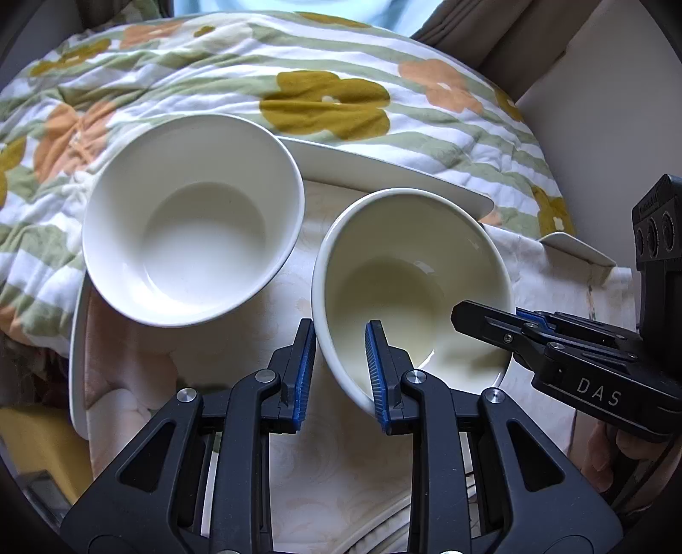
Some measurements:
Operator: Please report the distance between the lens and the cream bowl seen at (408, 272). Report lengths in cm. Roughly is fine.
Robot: approximately 16 centimetres
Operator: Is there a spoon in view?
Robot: No, there is no spoon in view.
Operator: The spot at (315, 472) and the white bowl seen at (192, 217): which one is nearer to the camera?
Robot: the spot at (315, 472)
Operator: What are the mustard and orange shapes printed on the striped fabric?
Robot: Flowers
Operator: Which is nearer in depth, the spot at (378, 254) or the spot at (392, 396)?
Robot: the spot at (392, 396)
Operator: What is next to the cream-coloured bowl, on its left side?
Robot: A white bowl is next to it on the left.
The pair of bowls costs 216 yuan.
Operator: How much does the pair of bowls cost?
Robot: 216 yuan
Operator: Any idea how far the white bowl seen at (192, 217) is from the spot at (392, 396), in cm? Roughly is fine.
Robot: approximately 15 centimetres
